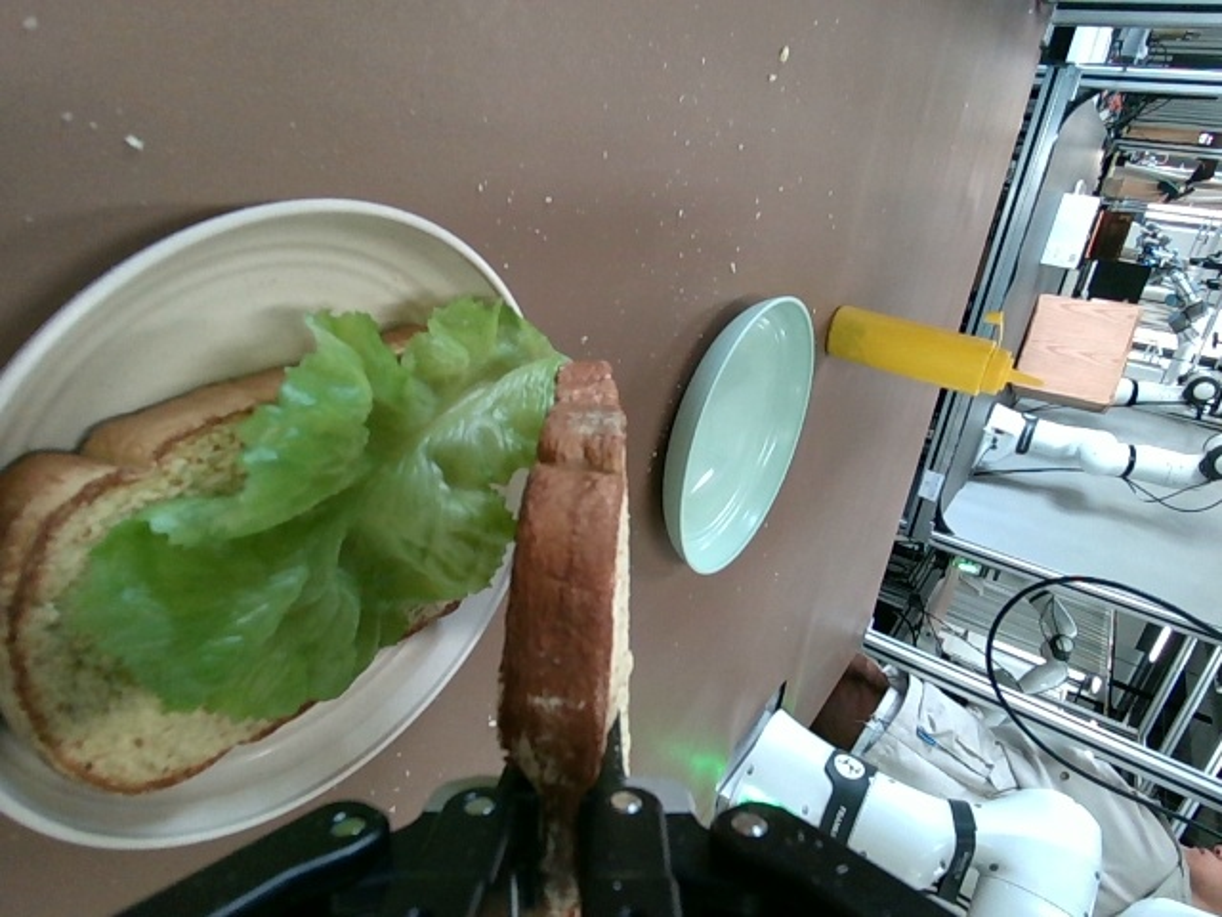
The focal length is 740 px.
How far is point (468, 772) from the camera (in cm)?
39.4
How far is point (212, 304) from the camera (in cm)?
19.3
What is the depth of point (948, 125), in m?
0.80
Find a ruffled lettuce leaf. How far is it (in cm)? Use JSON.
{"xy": [243, 602], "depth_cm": 19.1}
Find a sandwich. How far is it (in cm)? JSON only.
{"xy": [210, 564], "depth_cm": 18.4}
